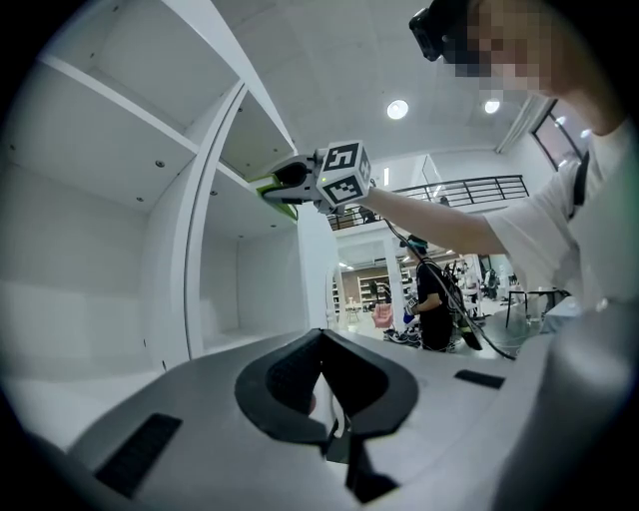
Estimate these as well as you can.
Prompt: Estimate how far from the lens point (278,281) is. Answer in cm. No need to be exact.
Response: 40

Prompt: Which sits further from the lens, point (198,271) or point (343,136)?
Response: point (343,136)

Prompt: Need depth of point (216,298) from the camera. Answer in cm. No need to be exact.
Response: 37

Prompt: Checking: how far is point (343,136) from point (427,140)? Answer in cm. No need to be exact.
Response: 252

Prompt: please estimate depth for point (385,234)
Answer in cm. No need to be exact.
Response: 352

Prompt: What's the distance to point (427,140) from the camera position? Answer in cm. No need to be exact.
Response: 319

